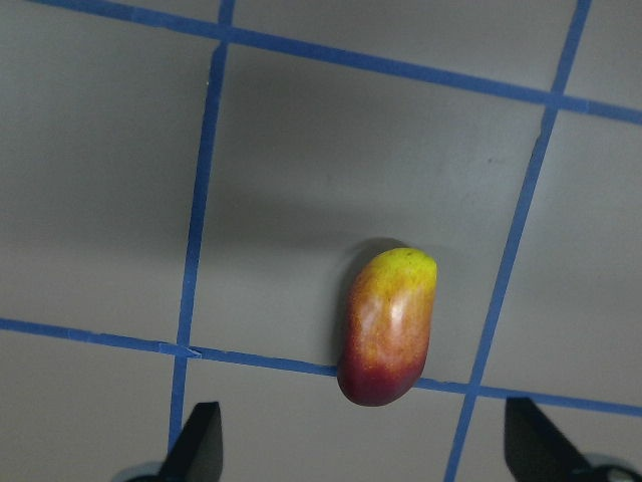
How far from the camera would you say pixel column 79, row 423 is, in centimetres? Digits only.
37.1
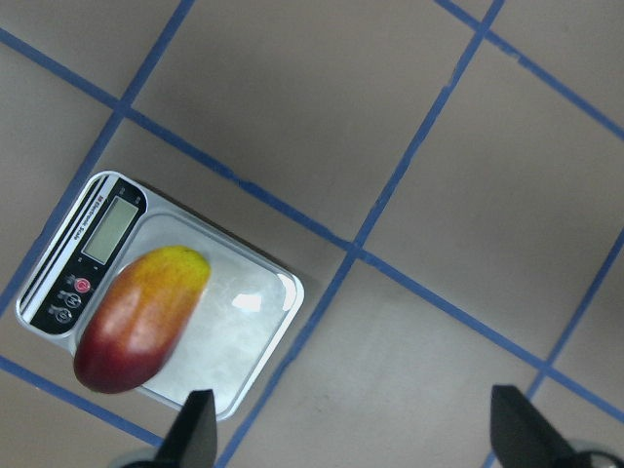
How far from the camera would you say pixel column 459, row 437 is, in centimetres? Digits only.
45.0
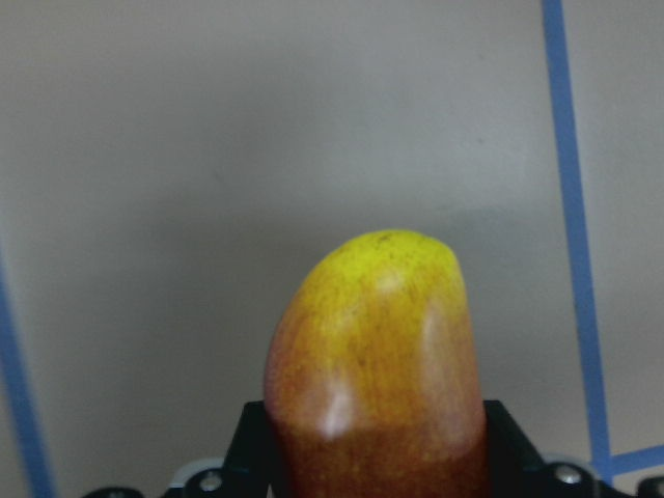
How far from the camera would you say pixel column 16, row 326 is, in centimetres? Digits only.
18.2
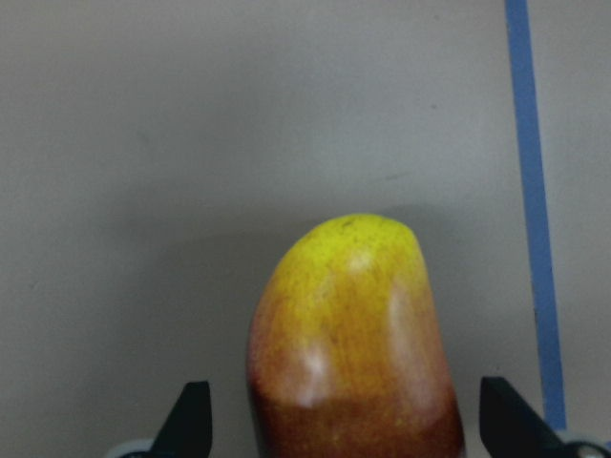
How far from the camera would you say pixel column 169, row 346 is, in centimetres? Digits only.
15.8
